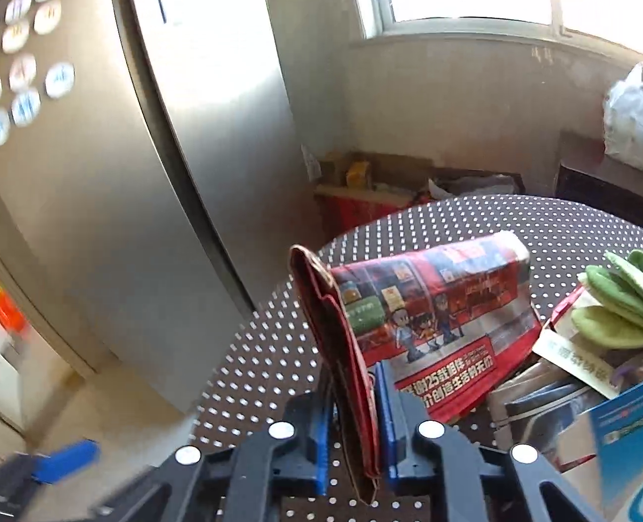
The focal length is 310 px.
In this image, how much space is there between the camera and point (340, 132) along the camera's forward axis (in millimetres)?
1441

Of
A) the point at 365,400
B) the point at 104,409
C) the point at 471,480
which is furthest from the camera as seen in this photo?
the point at 104,409

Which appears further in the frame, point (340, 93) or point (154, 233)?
point (340, 93)

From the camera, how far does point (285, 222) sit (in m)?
1.171

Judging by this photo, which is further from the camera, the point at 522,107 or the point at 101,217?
the point at 522,107

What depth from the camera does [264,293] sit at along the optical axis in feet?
3.806

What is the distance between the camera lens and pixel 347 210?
1.405 metres

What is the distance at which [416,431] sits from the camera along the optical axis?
7.0cm

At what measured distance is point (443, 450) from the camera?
0.198 ft

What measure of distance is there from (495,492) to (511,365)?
0.107 m

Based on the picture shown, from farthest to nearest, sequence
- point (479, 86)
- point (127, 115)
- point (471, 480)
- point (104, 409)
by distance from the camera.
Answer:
point (104, 409), point (479, 86), point (127, 115), point (471, 480)

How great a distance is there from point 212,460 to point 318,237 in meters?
1.308

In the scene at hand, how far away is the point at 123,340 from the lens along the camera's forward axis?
75.2cm

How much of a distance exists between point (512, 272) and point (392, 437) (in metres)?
0.136

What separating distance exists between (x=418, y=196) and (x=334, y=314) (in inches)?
44.67

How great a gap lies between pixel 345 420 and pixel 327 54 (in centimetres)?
149.7

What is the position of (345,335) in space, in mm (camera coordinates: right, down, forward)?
(7, 22, 89)

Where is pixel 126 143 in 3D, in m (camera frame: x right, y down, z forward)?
(-0.503, -0.314, 0.628)

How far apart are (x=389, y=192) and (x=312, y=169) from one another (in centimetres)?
38.4

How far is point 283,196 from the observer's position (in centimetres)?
112.6

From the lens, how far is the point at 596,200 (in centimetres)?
50.5

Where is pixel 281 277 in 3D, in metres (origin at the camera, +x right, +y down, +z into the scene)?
(-0.159, 0.063, 1.222)
